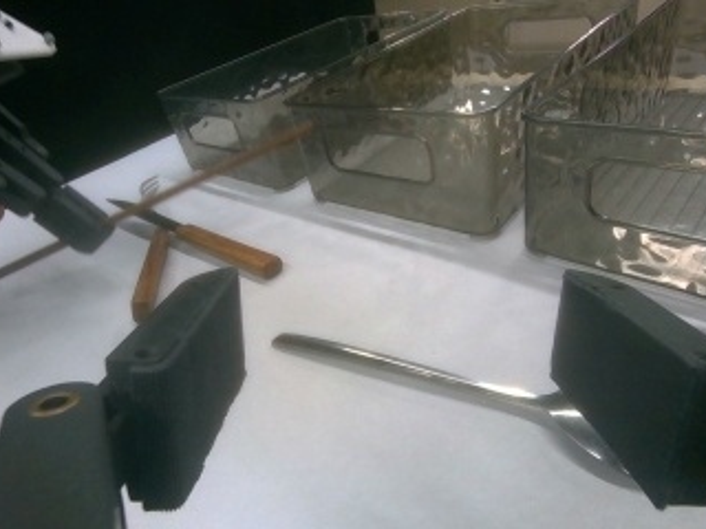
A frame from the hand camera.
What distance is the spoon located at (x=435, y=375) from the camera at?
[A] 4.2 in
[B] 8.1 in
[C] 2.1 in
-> [B]
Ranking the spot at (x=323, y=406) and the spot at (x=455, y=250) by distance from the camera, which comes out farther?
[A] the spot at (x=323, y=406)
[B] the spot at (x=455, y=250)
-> [B]
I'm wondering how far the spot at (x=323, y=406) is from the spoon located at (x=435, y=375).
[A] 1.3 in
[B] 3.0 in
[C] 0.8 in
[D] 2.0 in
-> [D]
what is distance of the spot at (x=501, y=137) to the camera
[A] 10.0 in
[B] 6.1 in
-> [A]
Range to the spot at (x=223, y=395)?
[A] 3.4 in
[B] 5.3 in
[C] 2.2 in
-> [A]
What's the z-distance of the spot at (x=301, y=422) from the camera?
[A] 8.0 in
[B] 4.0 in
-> [A]
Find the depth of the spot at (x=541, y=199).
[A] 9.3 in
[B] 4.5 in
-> [A]
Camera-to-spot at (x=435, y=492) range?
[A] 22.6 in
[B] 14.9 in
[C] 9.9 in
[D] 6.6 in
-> [D]
